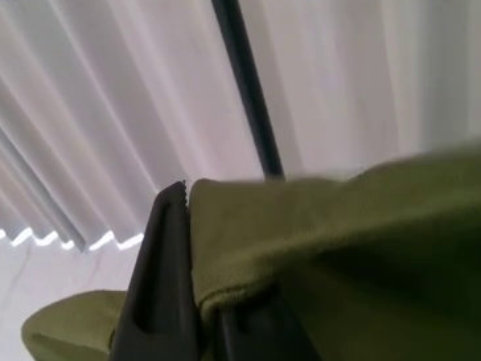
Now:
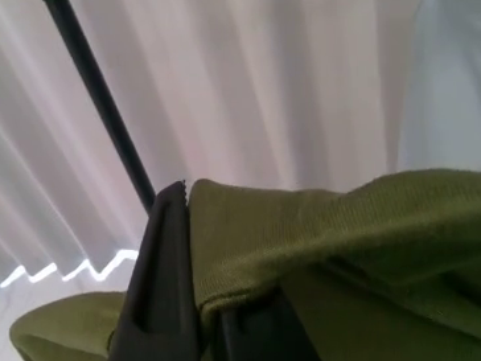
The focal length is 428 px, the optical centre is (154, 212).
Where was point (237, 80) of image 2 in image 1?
[369, 56]
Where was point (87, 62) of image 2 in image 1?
[239, 49]
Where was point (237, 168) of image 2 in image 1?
[353, 154]
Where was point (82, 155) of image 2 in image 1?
[185, 127]
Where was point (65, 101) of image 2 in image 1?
[174, 71]
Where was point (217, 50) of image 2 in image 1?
[351, 22]
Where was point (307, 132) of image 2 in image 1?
[446, 121]
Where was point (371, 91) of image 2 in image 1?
out of view
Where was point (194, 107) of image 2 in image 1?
[314, 85]
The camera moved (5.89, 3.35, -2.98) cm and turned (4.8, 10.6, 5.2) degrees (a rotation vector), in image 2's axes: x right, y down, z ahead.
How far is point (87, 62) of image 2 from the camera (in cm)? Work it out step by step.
Match in image 1: (239, 49)
Lens distortion: small
Corrected for the turn = (239, 49) rotated by (-4.8, -10.6, -5.2) degrees = (145, 88)
Parallax in x = 145 - 87 = 58 px
Pixels from centre = 145 - 154 = -9 px
Depth = (focal length × move right - pixels from centre × move ahead) / parallax = (428 × 5.89 - (-9) × (-2.98)) / 58 = (2520.92 - 26.82) / 58 = 2494.1 / 58 = 43.0 cm
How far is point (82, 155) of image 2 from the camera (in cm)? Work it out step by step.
Match in image 1: (185, 127)
Lens distortion: small
Corrected for the turn = (185, 127) rotated by (-4.8, -10.6, -5.2) degrees = (100, 165)
Parallax in x = 100 - 82 = 18 px
Pixels from centre = 100 - 154 = -54 px
Depth = (focal length × move right - pixels from centre × move ahead) / parallax = (428 × 5.89 - (-54) × (-2.98)) / 18 = (2520.92 - 160.92) / 18 = 2360 / 18 = 131.1 cm
